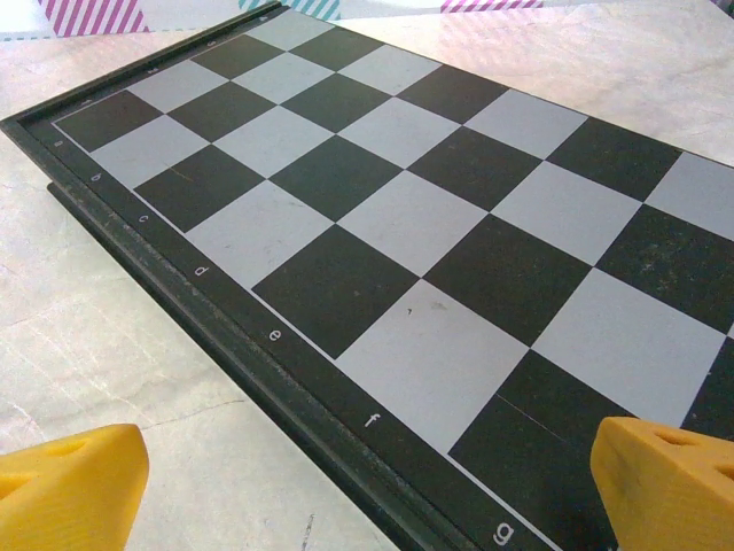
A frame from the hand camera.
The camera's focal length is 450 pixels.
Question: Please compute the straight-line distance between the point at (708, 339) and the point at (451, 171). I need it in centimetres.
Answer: Best guess: 10.4 centimetres.

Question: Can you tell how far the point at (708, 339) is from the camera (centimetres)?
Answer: It's about 13.1 centimetres away.

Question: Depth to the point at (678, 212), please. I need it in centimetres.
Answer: Its depth is about 16.3 centimetres.

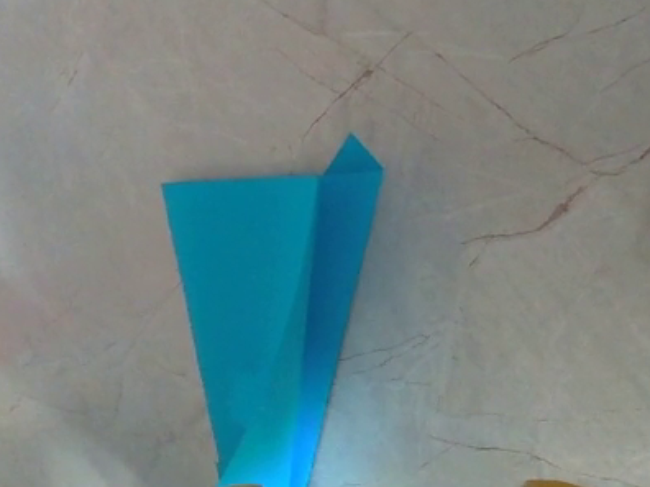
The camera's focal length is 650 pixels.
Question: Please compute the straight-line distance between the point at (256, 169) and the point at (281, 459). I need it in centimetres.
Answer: Best guess: 8.9 centimetres.

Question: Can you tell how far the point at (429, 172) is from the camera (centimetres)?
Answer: It's about 14.3 centimetres away.

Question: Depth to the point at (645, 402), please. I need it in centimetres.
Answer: Its depth is about 12.1 centimetres.

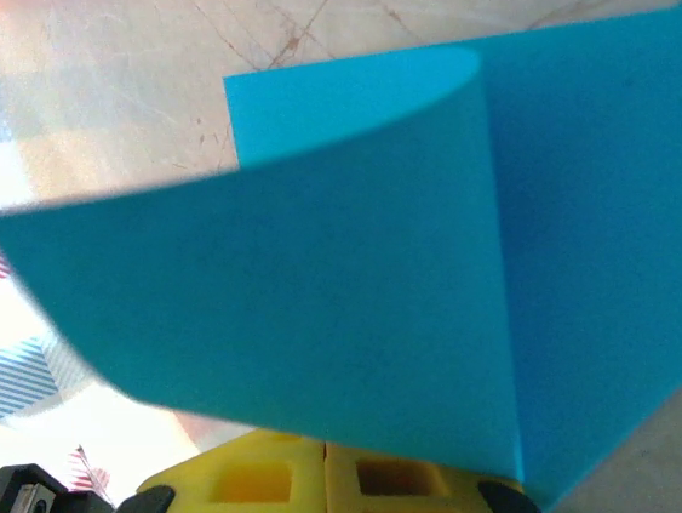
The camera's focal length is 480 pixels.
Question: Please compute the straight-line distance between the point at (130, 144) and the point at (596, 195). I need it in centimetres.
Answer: Best guess: 12.0 centimetres.

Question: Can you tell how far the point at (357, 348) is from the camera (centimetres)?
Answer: It's about 5.2 centimetres away.

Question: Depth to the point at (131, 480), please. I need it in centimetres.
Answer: Its depth is about 34.0 centimetres.

